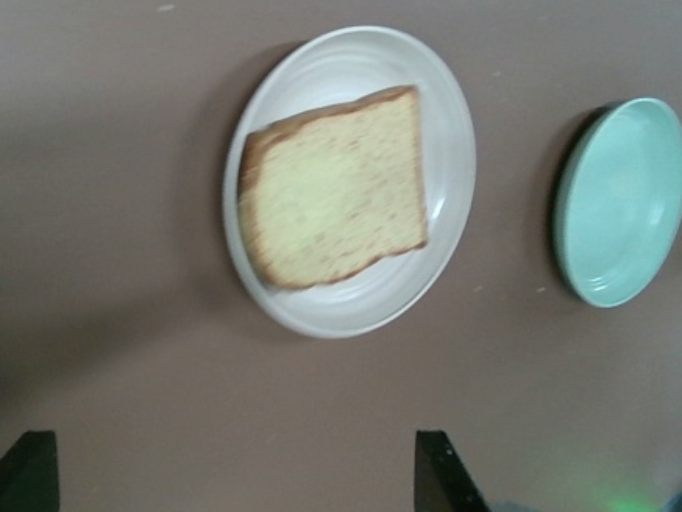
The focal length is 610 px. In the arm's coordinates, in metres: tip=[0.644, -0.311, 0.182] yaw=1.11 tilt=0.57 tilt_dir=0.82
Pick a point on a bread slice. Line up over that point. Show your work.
Bread slice: at (331, 180)
Going straight down, the gripper lands at: (71, 260)
Gap right in the picture ≈ 0.162 m
Gap up in the picture ≈ 0.028 m
Picture right, in the arm's axes = (cos(yaw), sin(yaw)) = (cos(1.11), sin(1.11)) = (0.445, 0.896)
Picture up, in the arm's axes = (-sin(yaw), cos(yaw)) = (-0.896, 0.445)
Move = gap right · picture right + gap up · picture up = 0.162 · (0.445, 0.896) + 0.028 · (-0.896, 0.445) = (0.047, 0.158) m
Goal = tip + move = (0.644, -0.311) + (0.047, 0.158) = (0.691, -0.153) m
Length of the move = √(0.047² + 0.158²) = 0.165 m
Lined up already (within 0.02 m)? 0.165 ≥ 0.02, so no
